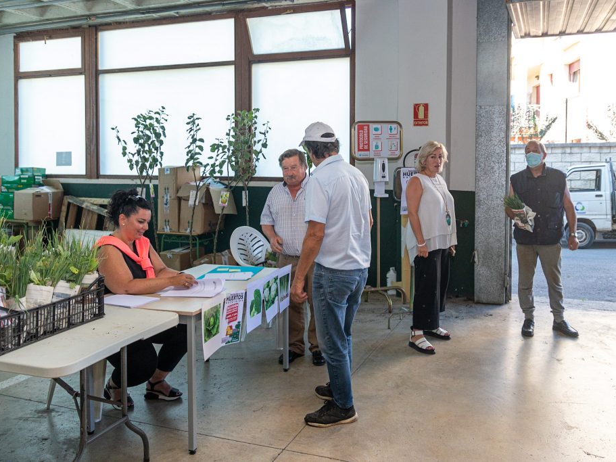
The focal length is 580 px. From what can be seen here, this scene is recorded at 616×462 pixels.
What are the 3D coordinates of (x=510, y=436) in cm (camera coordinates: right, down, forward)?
(101, 102, 290)

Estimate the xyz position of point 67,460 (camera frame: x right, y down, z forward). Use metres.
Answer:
(-1.10, 1.05, 2.67)

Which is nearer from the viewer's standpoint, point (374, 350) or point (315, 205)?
point (315, 205)

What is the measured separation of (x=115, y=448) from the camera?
278 cm

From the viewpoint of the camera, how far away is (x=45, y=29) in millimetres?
7584

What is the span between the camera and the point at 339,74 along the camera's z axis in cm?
645

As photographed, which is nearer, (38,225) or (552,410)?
(552,410)

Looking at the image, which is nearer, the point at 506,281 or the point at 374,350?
the point at 374,350

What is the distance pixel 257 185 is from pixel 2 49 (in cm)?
429

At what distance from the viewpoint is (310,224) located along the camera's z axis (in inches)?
112

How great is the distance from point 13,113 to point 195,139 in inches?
127

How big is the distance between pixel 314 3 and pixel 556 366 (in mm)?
4525

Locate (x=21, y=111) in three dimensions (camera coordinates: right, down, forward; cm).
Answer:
(-395, -165, 800)

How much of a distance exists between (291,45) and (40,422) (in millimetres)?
4848

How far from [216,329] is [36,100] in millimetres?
6361

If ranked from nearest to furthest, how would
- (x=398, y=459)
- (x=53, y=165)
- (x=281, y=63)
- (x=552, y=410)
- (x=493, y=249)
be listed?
(x=398, y=459) < (x=552, y=410) < (x=493, y=249) < (x=281, y=63) < (x=53, y=165)

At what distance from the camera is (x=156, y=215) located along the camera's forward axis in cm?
699

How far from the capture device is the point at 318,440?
9.39 ft

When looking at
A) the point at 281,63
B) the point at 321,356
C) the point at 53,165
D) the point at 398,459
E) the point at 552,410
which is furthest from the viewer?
the point at 53,165

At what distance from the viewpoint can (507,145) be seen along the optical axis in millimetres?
5597

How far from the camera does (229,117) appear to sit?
20.8ft

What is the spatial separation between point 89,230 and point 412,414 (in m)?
5.21

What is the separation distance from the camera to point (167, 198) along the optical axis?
21.8ft
